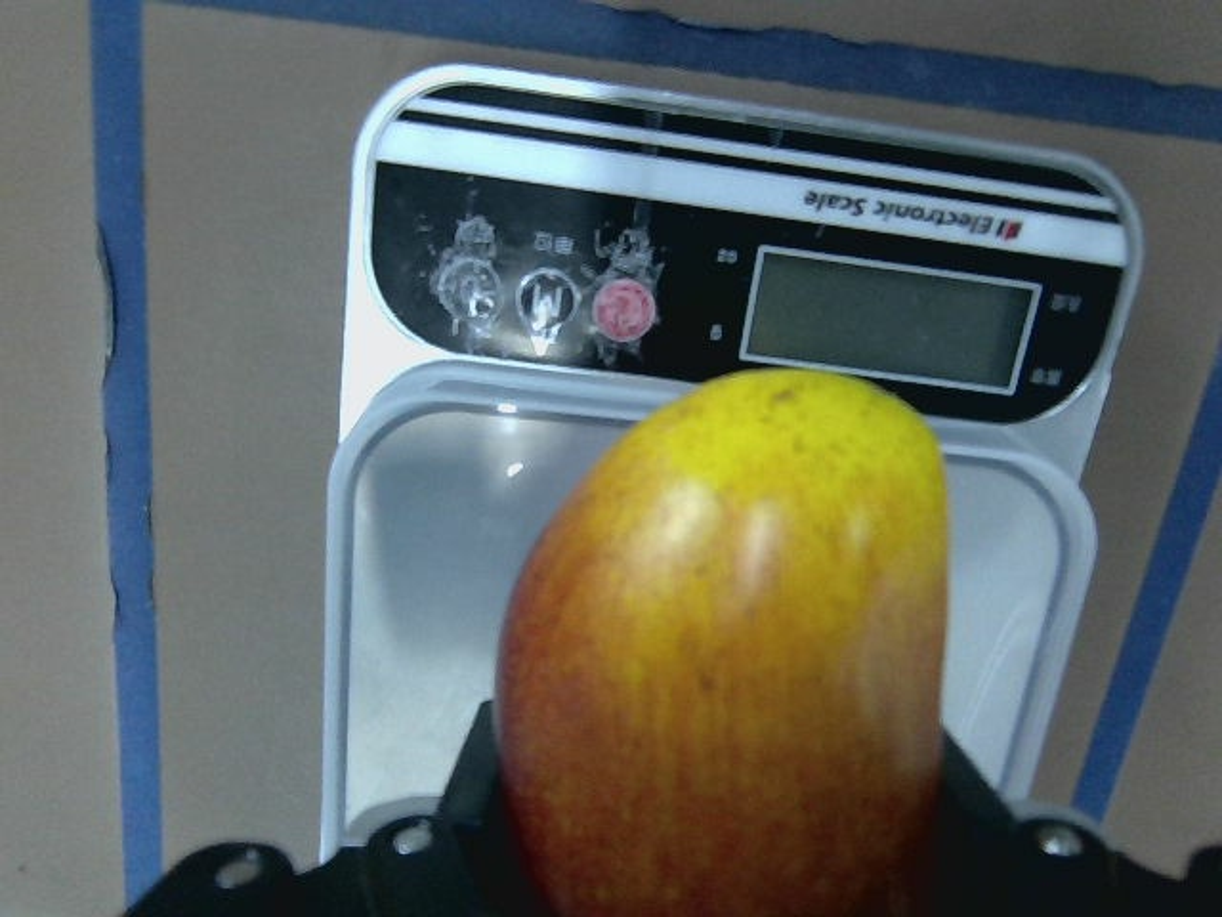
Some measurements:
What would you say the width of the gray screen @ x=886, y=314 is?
0.8 inches
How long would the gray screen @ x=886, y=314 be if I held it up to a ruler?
2.2 inches
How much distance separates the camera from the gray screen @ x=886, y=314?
6.9 inches
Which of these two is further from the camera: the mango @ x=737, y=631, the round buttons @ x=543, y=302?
the round buttons
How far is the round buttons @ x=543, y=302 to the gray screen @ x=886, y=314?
2.6 inches
